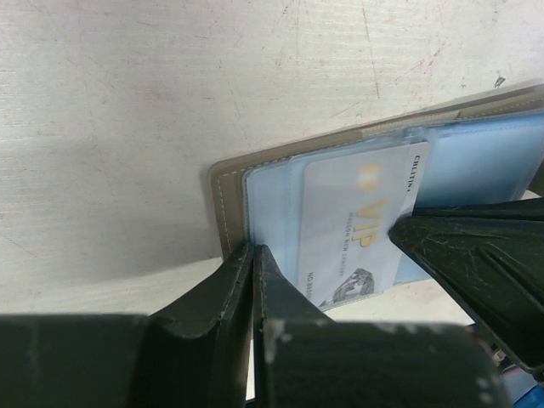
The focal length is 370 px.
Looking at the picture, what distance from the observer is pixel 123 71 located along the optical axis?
0.094m

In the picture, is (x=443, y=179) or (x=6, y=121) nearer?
(x=6, y=121)

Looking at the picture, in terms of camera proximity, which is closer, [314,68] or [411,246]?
[314,68]

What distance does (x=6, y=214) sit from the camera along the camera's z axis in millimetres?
104

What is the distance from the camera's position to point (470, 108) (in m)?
0.154

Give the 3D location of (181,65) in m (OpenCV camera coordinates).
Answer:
(-0.025, -0.037, 0.099)

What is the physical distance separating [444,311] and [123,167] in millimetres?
274

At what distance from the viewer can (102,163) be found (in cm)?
10.7

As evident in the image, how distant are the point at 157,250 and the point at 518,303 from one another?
0.476 feet

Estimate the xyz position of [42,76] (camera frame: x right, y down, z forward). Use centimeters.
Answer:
(-5.6, -3.1, 8.8)

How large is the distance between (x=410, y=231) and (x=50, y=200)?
137 mm

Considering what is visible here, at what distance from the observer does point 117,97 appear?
9.8 centimetres

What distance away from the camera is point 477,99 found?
0.509 feet

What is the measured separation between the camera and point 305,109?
0.406 ft

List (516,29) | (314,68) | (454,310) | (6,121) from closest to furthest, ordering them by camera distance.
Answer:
(6,121)
(314,68)
(516,29)
(454,310)

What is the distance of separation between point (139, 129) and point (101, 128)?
0.010m

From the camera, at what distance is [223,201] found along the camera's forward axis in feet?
0.435
